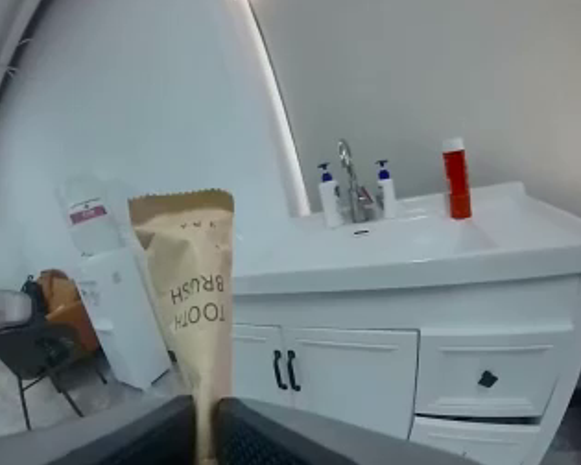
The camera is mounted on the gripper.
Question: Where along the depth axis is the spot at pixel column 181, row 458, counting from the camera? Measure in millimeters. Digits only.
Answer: 82

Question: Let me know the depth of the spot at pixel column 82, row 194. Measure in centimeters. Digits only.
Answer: 122.8

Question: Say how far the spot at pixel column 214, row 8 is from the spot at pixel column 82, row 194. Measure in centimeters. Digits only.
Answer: 113.5

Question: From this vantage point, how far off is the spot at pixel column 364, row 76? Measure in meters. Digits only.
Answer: 0.983

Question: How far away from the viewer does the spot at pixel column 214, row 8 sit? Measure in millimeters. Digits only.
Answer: 941

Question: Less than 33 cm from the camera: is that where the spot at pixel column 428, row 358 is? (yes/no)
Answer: no

